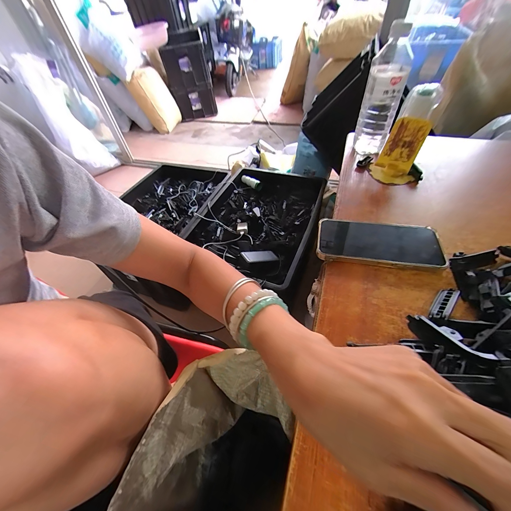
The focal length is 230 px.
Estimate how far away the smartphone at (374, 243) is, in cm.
34.5
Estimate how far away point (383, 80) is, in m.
0.440
